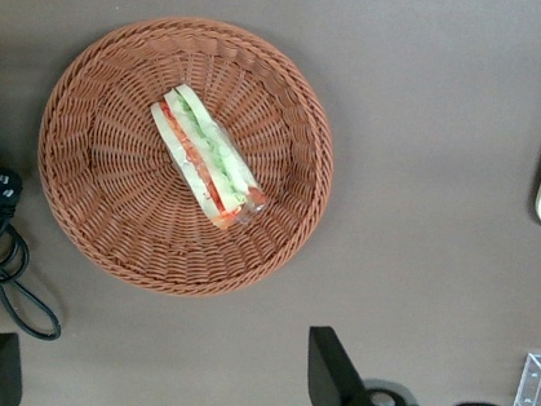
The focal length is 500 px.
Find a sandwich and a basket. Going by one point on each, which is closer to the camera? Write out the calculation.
Sandwich: at (208, 159), depth ≈ 45.2 cm
Basket: at (97, 212), depth ≈ 54.7 cm
Depths: 45.2 < 54.7
Answer: sandwich
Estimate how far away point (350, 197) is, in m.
0.56
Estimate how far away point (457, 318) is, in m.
0.61
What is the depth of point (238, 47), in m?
0.47
